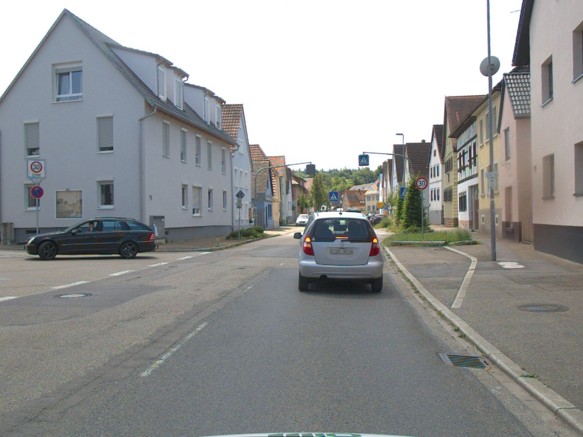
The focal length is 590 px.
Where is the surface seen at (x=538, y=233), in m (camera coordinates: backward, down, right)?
(-20.15, 0.48, 8.40)

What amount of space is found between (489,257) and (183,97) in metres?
25.5

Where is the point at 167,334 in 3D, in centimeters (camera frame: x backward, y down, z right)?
(-757, 142, -159)

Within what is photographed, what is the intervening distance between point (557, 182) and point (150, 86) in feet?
68.4

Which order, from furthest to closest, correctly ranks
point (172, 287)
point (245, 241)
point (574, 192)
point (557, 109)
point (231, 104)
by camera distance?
point (231, 104) > point (245, 241) > point (557, 109) > point (574, 192) > point (172, 287)

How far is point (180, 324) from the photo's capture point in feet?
27.3

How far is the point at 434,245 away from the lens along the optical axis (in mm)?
26393

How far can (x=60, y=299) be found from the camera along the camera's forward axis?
10.7 meters

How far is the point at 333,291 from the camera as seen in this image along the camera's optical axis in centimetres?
1218

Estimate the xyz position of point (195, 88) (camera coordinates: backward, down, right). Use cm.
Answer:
(-3842, -814, -630)

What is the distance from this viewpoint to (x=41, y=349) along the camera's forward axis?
6616 mm

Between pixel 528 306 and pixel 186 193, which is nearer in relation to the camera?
pixel 528 306

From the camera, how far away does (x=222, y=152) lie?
42.4 metres

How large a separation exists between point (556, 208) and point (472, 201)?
24.4 metres

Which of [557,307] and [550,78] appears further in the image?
[550,78]

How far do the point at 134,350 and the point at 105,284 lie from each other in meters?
6.92

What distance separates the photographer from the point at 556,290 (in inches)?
427

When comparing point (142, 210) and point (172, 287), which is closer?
point (172, 287)

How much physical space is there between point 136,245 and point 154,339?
1459 centimetres

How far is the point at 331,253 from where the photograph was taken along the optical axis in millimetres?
11589

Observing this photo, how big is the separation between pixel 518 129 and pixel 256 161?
38401 millimetres

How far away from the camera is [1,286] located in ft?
40.3

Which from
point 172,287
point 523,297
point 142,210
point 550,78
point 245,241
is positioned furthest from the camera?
point 245,241
